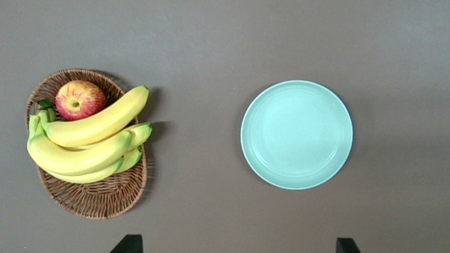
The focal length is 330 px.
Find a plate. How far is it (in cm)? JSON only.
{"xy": [296, 128], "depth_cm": 60.4}
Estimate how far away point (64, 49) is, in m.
0.589
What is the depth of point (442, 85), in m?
0.586
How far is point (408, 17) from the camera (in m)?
0.566
